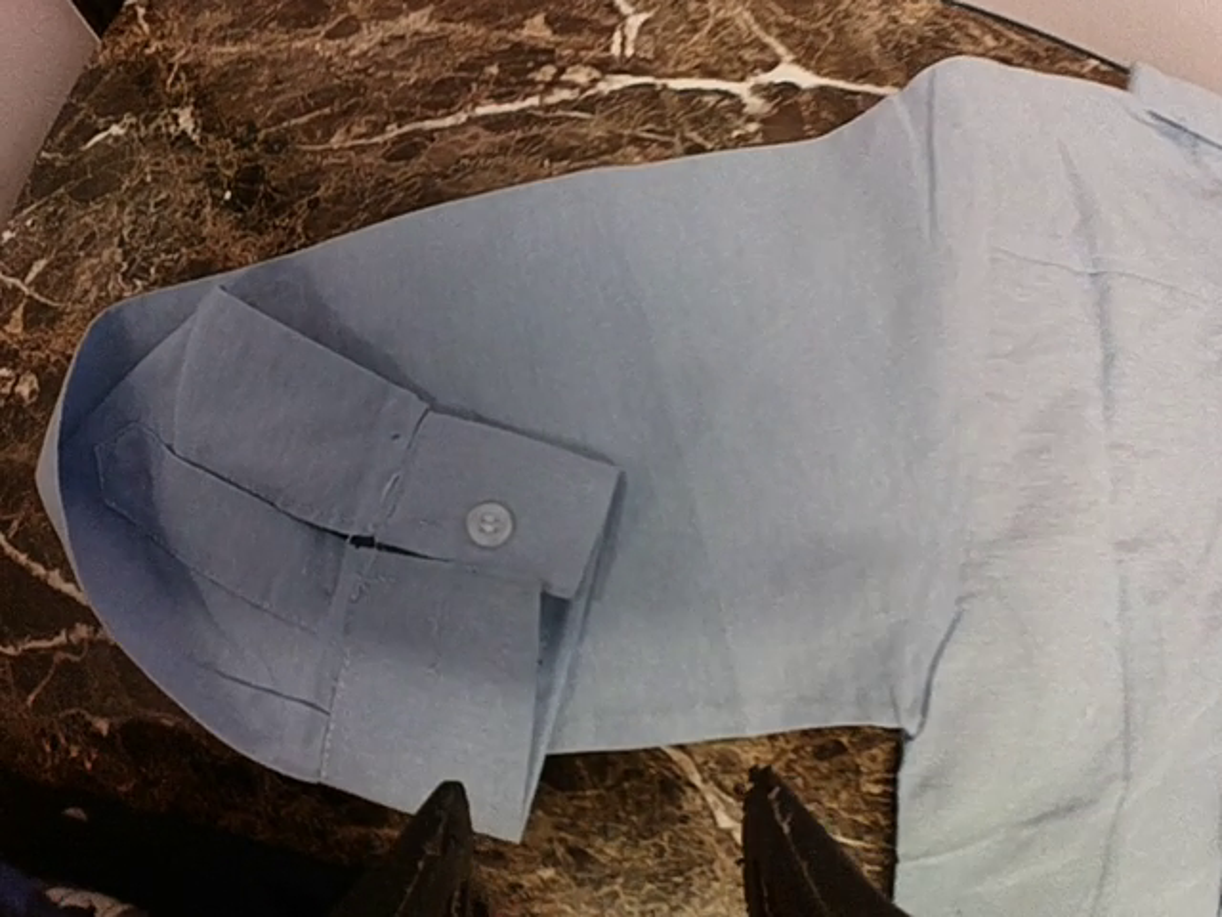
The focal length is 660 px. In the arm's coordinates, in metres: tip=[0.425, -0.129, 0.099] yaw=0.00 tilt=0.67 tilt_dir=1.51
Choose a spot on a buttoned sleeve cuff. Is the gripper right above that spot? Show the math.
Buttoned sleeve cuff: pixel (346, 449)
Spot straight below the gripper: (596, 730)
Gap right in the picture ≈ -0.069 m
Gap up in the picture ≈ 0.077 m
Picture right, in the arm's axes = (cos(yaw), sin(yaw)) = (cos(0.00), sin(0.00)) = (1.000, 0.000)
Picture up, in the arm's axes = (-sin(yaw), cos(yaw)) = (0.000, 1.000)
Move = gap right * picture right + gap up * picture up = -0.069 * (1.000, 0.000) + 0.077 * (0.000, 1.000) = (-0.069, 0.077) m
Goal = tip + move = (0.425, -0.129) + (-0.069, 0.077) = (0.356, -0.052) m
Length of the move = sqrt((-0.069)^2 + 0.077^2) = 0.103 m
Lined up (within 0.02 m)? 0.103 >= 0.02, so no
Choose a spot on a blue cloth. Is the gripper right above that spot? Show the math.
Blue cloth: pixel (833, 421)
Spot straight below the gripper: (596, 730)
Gap right in the picture ≈ 0.072 m
Gap up in the picture ≈ 0.085 m
Picture right, in the arm's axes = (cos(yaw), sin(yaw)) = (cos(0.00), sin(0.00)) = (1.000, 0.000)
Picture up, in the arm's axes = (-sin(yaw), cos(yaw)) = (0.000, 1.000)
Move = gap right * picture right + gap up * picture up = 0.072 * (1.000, 0.000) + 0.085 * (0.000, 1.000) = (0.072, 0.085) m
Goal = tip + move = (0.425, -0.129) + (0.072, 0.085) = (0.497, -0.044) m
Length of the move = sqrt(0.072^2 + 0.085^2) = 0.111 m
Lined up (within 0.02 m)? 0.111 >= 0.02, so no
